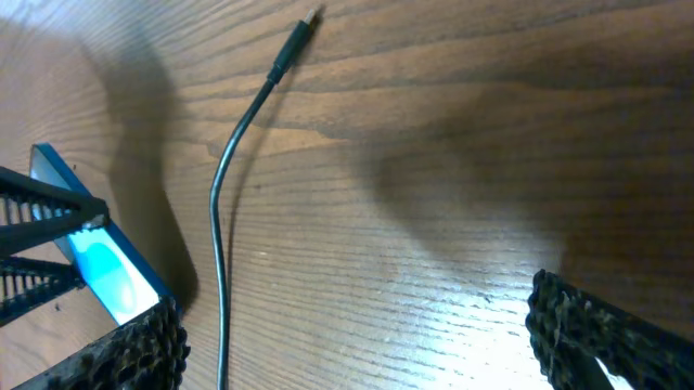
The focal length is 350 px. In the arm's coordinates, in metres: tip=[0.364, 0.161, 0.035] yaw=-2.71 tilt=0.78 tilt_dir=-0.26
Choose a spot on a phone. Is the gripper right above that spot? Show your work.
Phone: at (124, 282)
Spot straight below the gripper: (420, 290)
Offset right in the image ≈ -0.195 m
Offset up in the image ≈ -0.019 m, ignoring height (the point only appears above the landing spot because of the viewpoint)
Image right, in the arm's axes = (cos(yaw), sin(yaw)) = (cos(-2.71), sin(-2.71)) = (-0.908, -0.418)
Image up, in the arm's axes = (-sin(yaw), cos(yaw)) = (0.418, -0.908)
Move = offset right × image right + offset up × image up = -0.195 × (-0.908, -0.418) + (-0.019) × (0.418, -0.908) = (0.169, 0.099) m
New position = tip + move = (0.364, 0.161) + (0.169, 0.099) = (0.533, 0.260) m
Distance to move = √(0.169² + 0.099²) = 0.196 m
Lined up (within 0.02 m)? 0.196 ≥ 0.02, so no
